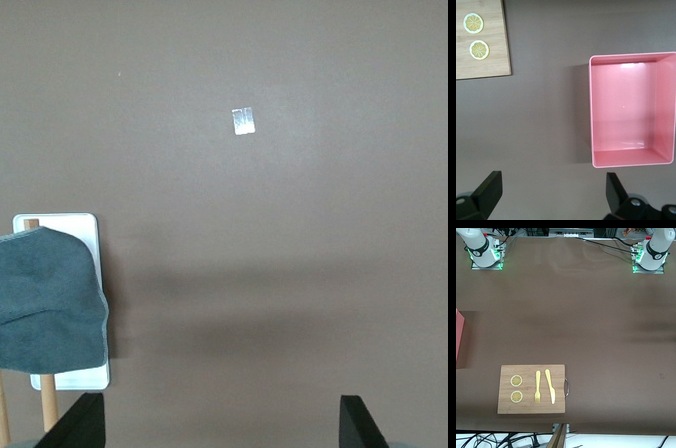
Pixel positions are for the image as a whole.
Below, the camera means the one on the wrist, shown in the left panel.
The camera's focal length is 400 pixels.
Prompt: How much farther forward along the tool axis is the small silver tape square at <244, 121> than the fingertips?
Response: 34.4 cm

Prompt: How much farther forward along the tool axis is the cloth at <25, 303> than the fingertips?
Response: 23.3 cm

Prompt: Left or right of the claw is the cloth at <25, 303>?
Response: left

